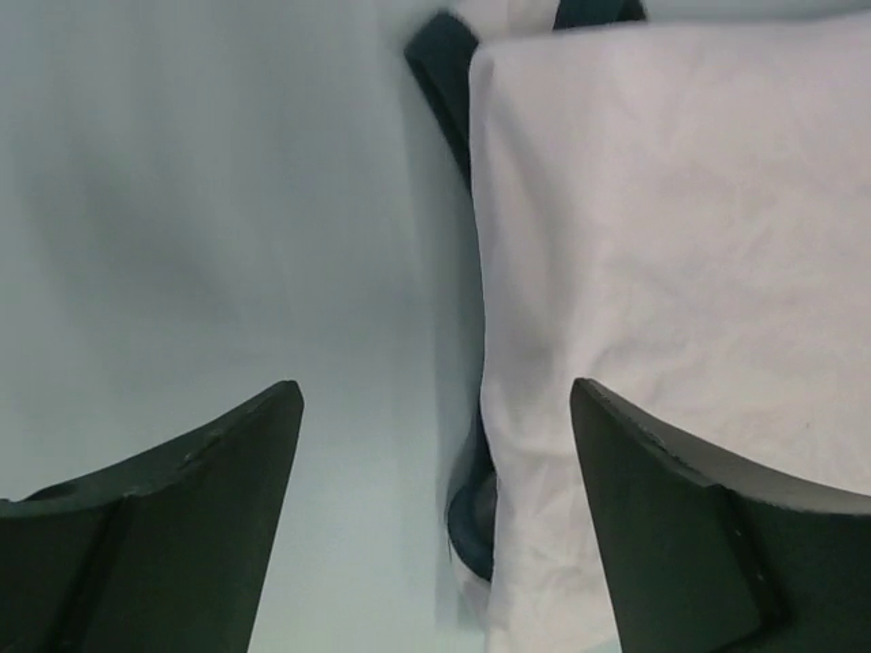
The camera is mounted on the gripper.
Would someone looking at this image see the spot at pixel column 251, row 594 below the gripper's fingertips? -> Yes
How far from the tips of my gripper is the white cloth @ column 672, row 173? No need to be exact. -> Roughly 11 cm
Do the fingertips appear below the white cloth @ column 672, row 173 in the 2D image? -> Yes
